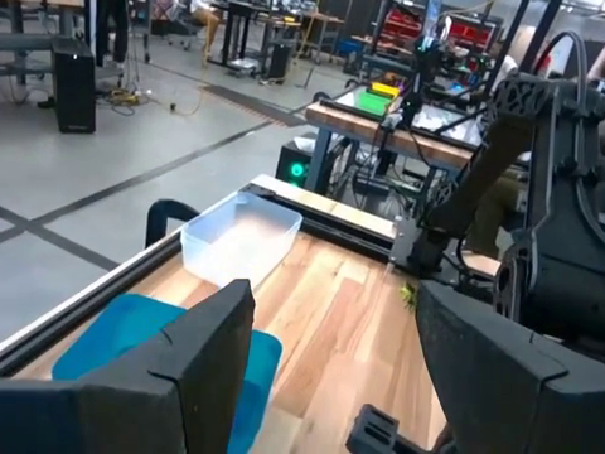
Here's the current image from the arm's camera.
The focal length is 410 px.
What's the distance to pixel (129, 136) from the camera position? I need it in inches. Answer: That's 132.2 in.
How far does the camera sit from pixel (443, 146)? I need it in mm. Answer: 1685 mm from the camera.
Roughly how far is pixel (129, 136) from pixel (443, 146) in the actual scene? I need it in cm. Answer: approx 264.5 cm
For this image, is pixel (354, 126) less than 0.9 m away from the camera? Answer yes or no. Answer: No.
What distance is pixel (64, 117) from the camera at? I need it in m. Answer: Depth: 3.111 m.
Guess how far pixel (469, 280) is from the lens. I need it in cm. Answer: 72.1 cm from the camera.
